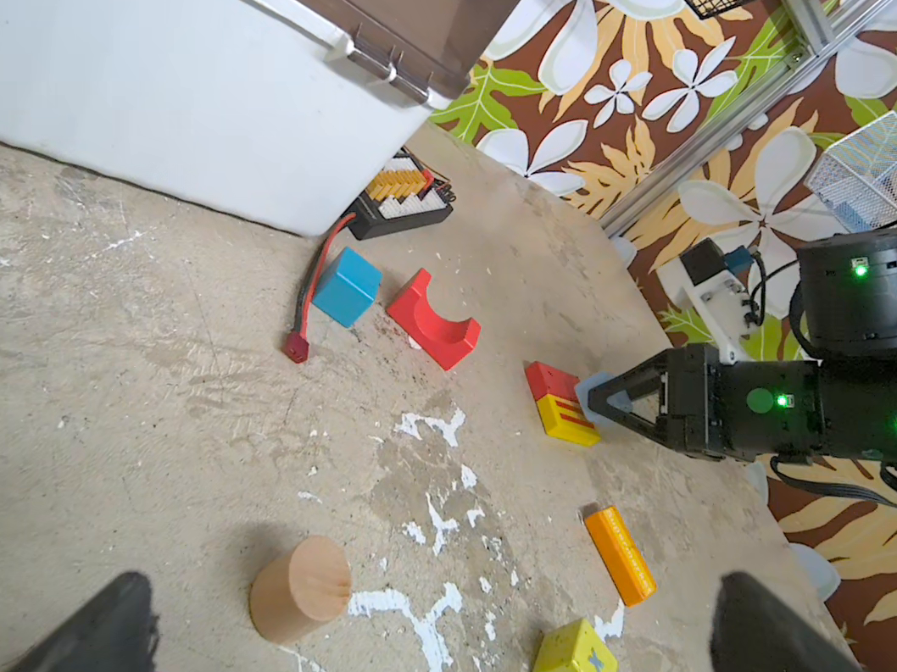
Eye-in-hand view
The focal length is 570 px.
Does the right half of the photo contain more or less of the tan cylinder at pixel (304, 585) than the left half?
less
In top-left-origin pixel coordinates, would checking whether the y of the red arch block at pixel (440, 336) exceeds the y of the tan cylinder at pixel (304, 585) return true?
no
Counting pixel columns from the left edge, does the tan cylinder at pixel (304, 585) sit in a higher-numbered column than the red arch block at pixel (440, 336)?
no
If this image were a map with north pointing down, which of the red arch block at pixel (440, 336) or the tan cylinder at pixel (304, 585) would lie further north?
the tan cylinder
